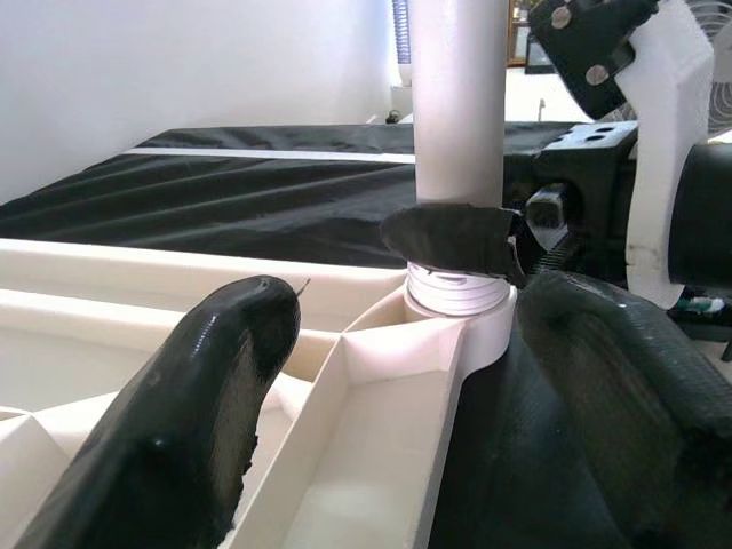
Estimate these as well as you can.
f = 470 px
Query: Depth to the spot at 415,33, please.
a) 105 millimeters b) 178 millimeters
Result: b)
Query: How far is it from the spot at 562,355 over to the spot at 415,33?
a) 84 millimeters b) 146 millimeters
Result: b)
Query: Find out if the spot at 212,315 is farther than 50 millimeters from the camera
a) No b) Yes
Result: b)
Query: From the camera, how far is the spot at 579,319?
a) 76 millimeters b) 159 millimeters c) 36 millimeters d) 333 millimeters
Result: a)
